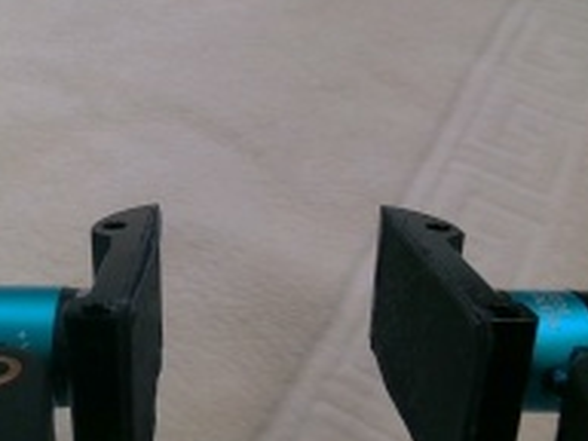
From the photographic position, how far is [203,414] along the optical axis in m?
0.170

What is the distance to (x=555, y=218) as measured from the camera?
0.733ft

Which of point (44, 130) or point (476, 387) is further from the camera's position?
point (44, 130)

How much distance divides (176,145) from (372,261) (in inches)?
3.04

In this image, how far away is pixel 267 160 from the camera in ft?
0.743

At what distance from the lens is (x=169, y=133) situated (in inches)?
9.05

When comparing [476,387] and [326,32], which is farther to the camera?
[326,32]

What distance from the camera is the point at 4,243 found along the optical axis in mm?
195

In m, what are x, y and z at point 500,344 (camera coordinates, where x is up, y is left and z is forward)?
(-0.013, -0.022, 0.075)

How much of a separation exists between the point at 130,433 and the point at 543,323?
1.94 inches

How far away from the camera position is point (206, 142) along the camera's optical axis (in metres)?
0.229

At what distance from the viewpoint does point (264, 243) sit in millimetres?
206

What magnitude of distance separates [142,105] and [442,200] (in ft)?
0.358

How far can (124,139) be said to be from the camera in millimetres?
226

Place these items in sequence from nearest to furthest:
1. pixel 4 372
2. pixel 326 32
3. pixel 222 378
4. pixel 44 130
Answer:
1. pixel 4 372
2. pixel 222 378
3. pixel 44 130
4. pixel 326 32

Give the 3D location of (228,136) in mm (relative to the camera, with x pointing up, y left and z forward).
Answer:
(29, 24, 232)

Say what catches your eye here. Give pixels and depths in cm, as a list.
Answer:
- towel [200, 59]: 25.6 cm

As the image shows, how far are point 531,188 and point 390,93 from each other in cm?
6.0
